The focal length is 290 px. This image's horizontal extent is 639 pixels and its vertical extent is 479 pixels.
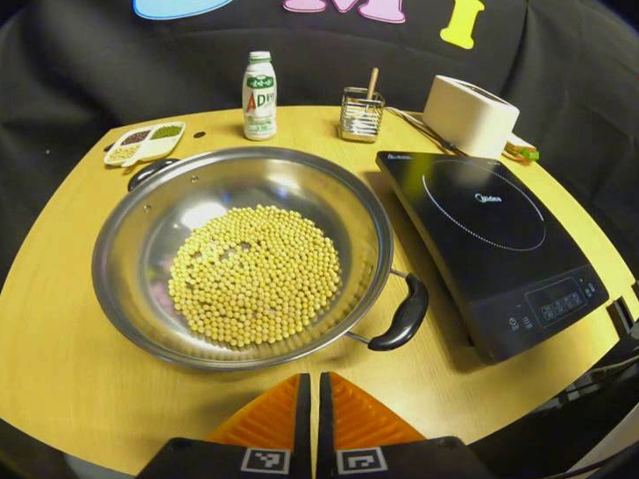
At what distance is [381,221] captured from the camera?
24.8 cm

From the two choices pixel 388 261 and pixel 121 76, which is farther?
pixel 121 76

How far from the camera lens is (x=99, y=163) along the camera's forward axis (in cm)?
42.7

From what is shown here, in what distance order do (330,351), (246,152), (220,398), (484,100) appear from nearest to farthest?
(220,398), (330,351), (246,152), (484,100)

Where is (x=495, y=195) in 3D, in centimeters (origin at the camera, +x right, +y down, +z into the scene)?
(25.5, -7.4, 34.5)

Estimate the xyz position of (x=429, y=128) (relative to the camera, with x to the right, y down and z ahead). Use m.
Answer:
(0.277, -0.319, 0.619)

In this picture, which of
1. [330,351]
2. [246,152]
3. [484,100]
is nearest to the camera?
[330,351]

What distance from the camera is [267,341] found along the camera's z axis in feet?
0.724

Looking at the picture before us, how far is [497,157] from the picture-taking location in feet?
1.656

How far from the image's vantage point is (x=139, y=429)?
14.7 cm

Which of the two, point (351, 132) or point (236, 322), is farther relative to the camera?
point (351, 132)

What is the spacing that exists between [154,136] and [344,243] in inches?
18.71

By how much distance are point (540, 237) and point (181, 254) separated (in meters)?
0.444

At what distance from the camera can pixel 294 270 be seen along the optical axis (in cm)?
27.5

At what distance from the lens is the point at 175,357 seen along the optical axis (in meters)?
0.152

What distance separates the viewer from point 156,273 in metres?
0.245

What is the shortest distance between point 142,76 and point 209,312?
70.5cm

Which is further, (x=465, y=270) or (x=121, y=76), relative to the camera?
(x=121, y=76)

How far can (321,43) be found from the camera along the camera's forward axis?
1.906 ft

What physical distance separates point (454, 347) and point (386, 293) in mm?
96

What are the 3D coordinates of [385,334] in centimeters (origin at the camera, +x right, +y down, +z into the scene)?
(4.5, 7.3, 17.5)

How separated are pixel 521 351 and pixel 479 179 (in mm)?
294

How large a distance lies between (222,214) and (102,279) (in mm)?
167
